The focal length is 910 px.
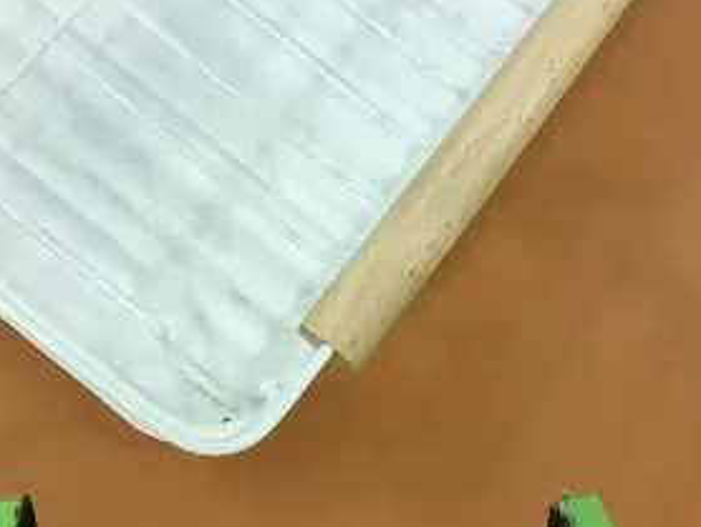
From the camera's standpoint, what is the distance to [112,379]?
0.265m

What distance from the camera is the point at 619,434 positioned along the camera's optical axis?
0.304m

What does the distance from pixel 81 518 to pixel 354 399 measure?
93mm

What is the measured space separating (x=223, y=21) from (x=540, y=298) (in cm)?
14.1

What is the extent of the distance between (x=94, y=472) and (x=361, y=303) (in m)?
0.099

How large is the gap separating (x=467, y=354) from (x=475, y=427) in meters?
0.024

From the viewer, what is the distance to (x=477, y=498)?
291 millimetres

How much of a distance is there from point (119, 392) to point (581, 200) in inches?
6.60

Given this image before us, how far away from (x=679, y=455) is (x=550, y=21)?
0.156 meters

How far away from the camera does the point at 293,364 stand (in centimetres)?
27.9

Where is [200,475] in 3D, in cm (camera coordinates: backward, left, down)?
(-27.7, 4.6, 6.5)

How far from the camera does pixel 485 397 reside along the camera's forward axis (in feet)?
0.974

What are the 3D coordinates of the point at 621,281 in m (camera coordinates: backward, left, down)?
(-0.312, -0.095, 0.006)

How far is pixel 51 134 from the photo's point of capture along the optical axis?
0.283m

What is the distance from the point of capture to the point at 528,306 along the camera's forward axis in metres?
0.304

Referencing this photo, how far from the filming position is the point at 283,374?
0.280 metres

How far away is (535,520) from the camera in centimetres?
29.4

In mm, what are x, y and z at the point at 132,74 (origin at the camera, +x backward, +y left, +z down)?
(-291, 71, -62)
